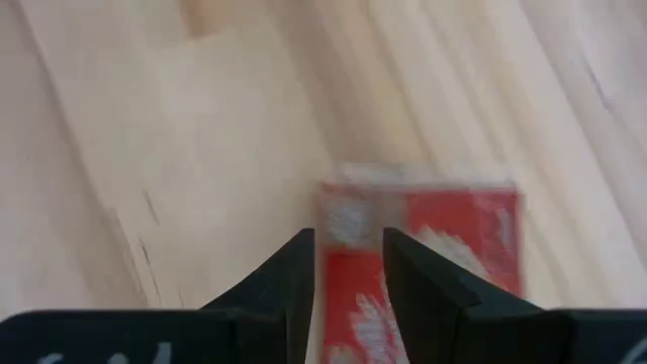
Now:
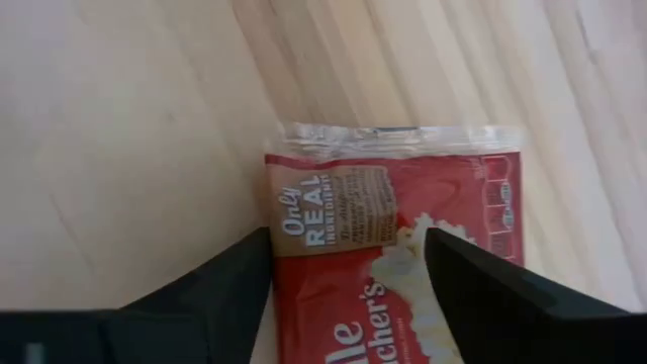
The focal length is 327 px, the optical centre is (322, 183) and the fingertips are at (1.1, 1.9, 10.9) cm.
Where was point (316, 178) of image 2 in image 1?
[353, 200]
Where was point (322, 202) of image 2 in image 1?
[356, 215]
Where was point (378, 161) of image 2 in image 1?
[394, 186]
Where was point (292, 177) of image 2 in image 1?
[337, 199]
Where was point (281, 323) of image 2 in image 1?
[328, 299]
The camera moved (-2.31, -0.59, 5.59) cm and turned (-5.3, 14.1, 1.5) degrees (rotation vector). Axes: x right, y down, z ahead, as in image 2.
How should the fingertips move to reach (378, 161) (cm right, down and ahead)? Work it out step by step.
Match in image 1: (394, 186)
Lens distortion: small
Corrected for the turn = (394, 186) rotated by (5.3, -14.1, -1.5) degrees = (312, 155)
Disparity in x = 312 - 378 = -66 px
Pixels from centre = 312 - 322 = -10 px
Depth = (focal length × move right - pixels from centre × move ahead) / disparity = (327 × (-2.31) - (-10) × 5.59) / (-66) = (-755.37 - (-55.9)) / (-66) = -699.47 / (-66) = 10.6 cm
Right of the camera = (x - centre x) × depth / focal length = (378 - 322) × 10.6 / 327 = 1.8 cm
Down from the camera = (y - centre y) × depth / focal length = (161 - 183) × 10.6 / 327 = -0.7 cm
From the fingertips = (right, down, depth) - fingertips = (1.8, -0.7, 10.6) - (1.1, 1.9, 10.9) = (0.7, -2.6, -0.3) cm
Between the fingers? no
